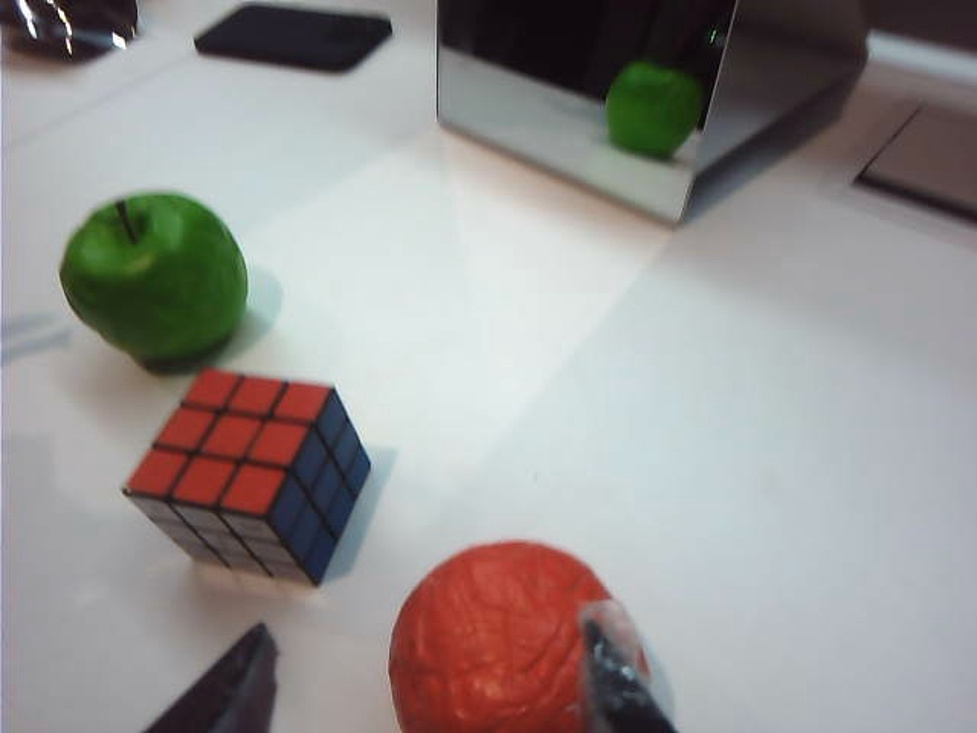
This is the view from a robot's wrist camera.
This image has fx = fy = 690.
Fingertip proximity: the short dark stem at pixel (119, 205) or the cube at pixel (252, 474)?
cube

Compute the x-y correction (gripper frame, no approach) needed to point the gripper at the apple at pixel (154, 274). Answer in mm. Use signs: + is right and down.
-147, 45

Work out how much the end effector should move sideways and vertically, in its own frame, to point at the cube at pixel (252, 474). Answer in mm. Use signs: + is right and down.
-77, 73

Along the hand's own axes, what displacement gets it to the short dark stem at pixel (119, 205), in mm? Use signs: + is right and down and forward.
-170, 24, 246

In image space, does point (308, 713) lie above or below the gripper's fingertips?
below

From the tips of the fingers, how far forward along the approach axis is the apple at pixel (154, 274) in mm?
218

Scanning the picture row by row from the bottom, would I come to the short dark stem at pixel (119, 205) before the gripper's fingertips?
no

